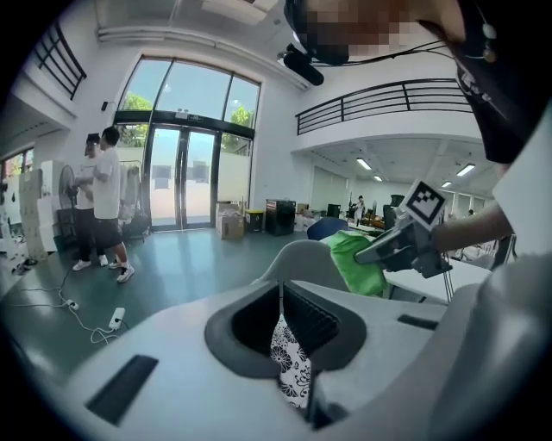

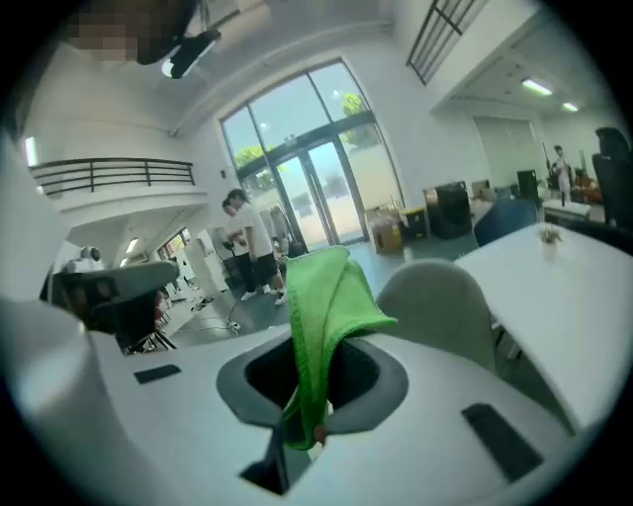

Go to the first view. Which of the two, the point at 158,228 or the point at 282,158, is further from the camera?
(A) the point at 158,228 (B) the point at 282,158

(B) the point at 282,158

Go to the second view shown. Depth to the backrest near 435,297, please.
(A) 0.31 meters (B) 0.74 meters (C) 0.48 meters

(A) 0.31 meters

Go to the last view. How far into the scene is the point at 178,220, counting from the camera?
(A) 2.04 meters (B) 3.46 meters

(B) 3.46 meters

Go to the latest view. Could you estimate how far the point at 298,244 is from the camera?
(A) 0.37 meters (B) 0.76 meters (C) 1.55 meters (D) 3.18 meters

(D) 3.18 meters

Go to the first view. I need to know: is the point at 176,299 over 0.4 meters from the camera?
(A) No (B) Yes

(B) Yes

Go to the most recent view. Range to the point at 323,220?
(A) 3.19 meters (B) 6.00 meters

(A) 3.19 meters

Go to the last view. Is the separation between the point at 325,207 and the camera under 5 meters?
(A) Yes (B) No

(A) Yes

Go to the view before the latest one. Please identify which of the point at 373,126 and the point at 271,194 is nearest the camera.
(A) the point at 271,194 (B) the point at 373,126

(B) the point at 373,126

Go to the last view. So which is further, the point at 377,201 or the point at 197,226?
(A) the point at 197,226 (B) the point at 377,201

(A) the point at 197,226

